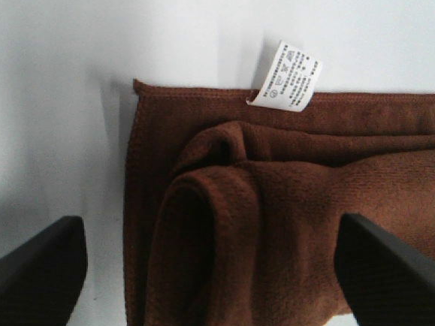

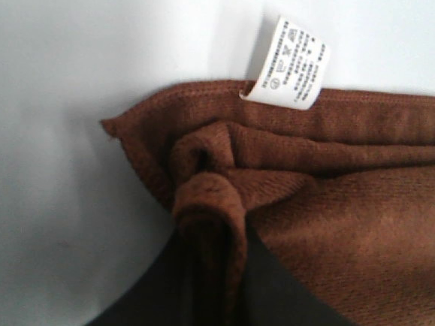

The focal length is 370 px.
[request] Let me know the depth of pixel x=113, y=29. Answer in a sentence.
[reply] It's 10.8 cm away.
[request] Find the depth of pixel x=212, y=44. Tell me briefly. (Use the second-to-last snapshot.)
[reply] Close to 16.1 cm.
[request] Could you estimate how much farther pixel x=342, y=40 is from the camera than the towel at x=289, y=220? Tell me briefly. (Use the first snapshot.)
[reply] About 6.5 cm.
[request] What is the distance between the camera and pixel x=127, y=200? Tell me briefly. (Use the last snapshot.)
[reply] 12.0 cm.
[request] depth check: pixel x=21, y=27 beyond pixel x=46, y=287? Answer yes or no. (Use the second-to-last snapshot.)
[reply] yes
